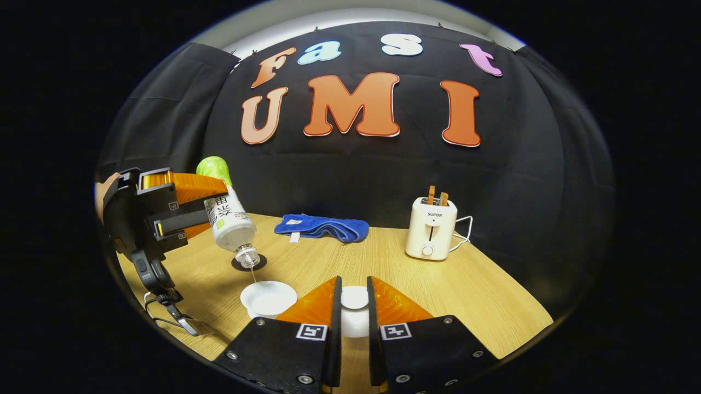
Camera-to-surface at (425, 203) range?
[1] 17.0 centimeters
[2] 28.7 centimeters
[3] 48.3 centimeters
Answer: [3] 48.3 centimeters
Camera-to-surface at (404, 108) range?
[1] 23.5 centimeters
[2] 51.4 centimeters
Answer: [2] 51.4 centimeters
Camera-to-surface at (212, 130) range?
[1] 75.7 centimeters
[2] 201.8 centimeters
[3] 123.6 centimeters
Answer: [1] 75.7 centimeters
